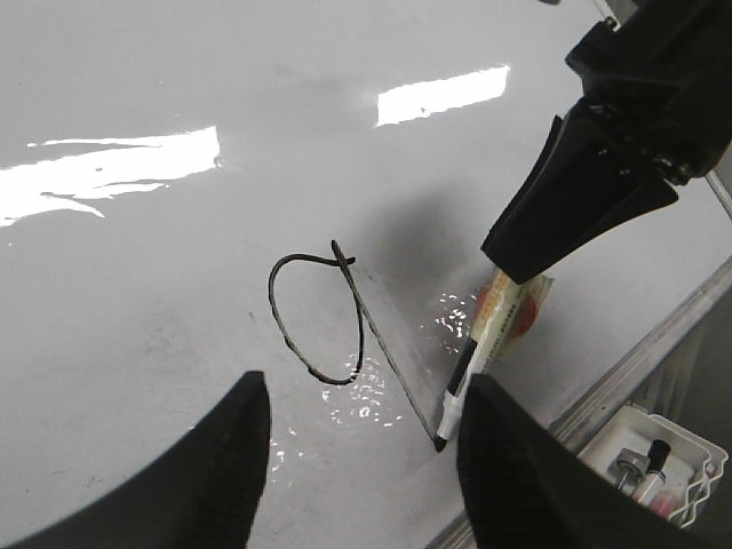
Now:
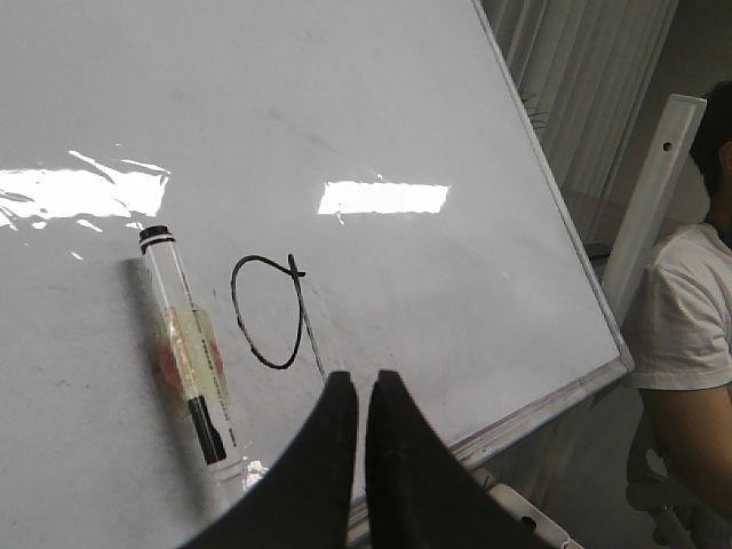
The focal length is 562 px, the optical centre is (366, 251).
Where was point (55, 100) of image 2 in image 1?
[6, 133]
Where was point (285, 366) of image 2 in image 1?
[352, 379]
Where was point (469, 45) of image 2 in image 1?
out of view
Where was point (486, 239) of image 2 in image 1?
hidden
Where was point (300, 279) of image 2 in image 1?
[350, 268]
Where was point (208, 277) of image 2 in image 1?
[240, 299]
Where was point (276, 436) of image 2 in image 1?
[357, 466]
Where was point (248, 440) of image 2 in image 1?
[326, 481]
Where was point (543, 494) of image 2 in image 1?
[669, 397]
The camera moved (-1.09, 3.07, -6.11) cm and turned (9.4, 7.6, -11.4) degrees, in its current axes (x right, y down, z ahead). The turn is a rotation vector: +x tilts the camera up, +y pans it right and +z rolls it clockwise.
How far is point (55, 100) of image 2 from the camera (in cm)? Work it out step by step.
Match in image 1: (6, 133)
Lens distortion: small
Without the rotation = (6, 133) rotated by (-9.4, -7.6, 11.4) degrees = (-70, 139)
Shift in x = -70 − 55 = -125 px
Pixels from centre = -70 − 366 = -436 px
Depth = (focal length × move right − pixels from centre × move ahead) ÷ shift = (562 × (-1.09) − (-436) × (-6.11)) ÷ (-125) = (-612.58 − 2663.96) ÷ (-125) = -3276.54 ÷ (-125) = 26.2 cm
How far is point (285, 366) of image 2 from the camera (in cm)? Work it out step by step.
Match in image 1: (352, 379)
Lens distortion: small
Without the rotation = (352, 379) rotated by (-9.4, -7.6, 11.4) degrees = (238, 470)
Shift in y = 470 − 366 = 104 px
Pixels from centre = 470 − 251 = 219 px
Depth = (focal length × move down − pixels from centre × move ahead) ÷ shift = (562 × 3.07 − 219 × (-6.11)) ÷ 104 = (1725.34 − (-1338.09)) ÷ 104 = 3063.43 ÷ 104 = 29.5 cm
